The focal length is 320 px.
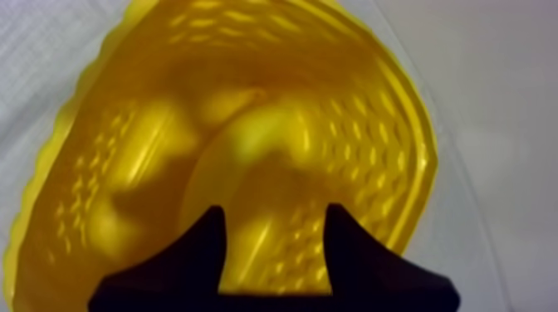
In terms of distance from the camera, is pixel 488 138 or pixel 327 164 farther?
pixel 488 138

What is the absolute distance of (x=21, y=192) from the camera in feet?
0.546

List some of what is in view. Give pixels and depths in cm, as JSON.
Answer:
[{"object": "banana", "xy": [252, 141], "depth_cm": 22.8}]

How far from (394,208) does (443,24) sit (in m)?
0.166

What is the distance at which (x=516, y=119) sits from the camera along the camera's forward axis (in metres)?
0.243

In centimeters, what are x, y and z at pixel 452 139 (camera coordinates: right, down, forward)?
(18.0, -1.9, 31.8)

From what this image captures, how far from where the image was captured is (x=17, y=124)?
162mm

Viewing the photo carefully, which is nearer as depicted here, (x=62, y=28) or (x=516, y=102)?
(x=62, y=28)

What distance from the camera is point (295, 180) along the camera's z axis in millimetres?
237

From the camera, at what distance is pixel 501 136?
0.884ft

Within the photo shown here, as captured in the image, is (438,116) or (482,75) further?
(438,116)

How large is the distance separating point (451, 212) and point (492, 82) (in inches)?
6.16

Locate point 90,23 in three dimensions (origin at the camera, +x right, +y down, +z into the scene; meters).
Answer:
(-0.133, -0.091, 0.176)

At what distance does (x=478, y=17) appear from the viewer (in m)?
0.205

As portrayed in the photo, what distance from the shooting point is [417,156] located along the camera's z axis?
0.584 ft

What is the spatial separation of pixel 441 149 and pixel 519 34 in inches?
5.99

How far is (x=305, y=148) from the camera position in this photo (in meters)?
0.234

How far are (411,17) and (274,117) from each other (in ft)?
0.507
